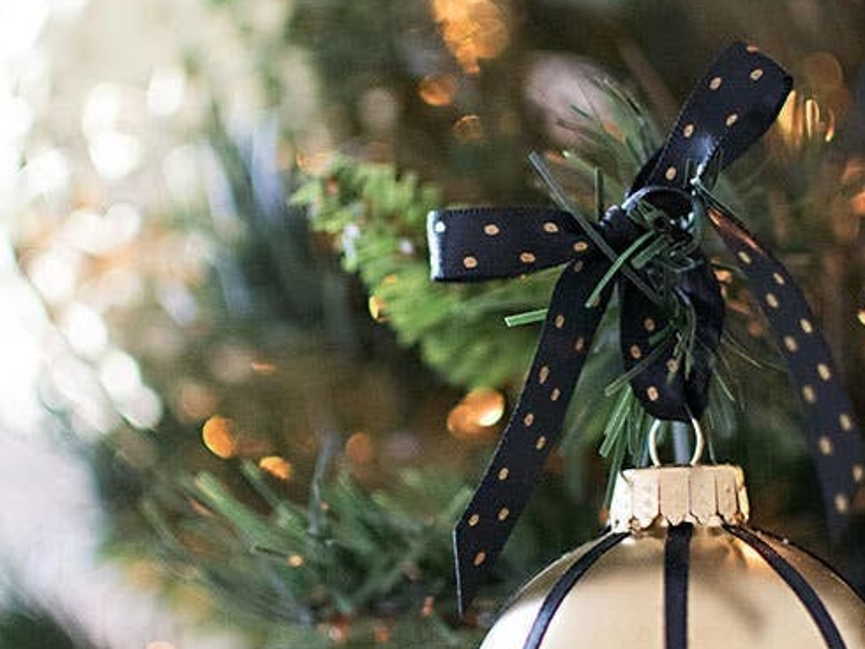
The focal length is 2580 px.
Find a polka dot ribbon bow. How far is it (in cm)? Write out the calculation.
Location: (645, 304)
Endpoints: (459, 600), (788, 76)
Apparent size = √((788 − 459)² + (600 − 76)²) = 619 px
Actual size ≈ 9.2 cm
Depth = focal length × actual size ÷ apparent size = 2580 × 9.2 ÷ 619 = 38.3 cm
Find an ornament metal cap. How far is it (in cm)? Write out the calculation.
Location: (678, 496)
Endpoints: (611, 501), (745, 491)
Apparent size = √((745 − 611)² + (501 − 491)²) = 134 px
Actual size ≈ 2.0 cm
Depth = focal length × actual size ÷ apparent size = 2580 × 2.0 ÷ 134 = 38.5 cm
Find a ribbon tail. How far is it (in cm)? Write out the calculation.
Location: (530, 422)
Endpoints: (459, 609), (597, 253)
Apparent size = √((597 − 459)² + (609 − 253)²) = 382 px
Actual size ≈ 5.7 cm
Depth = focal length × actual size ÷ apparent size = 2580 × 5.7 ÷ 382 = 38.5 cm
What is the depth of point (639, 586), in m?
0.37
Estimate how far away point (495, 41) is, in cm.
52.4
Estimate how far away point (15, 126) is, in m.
0.54
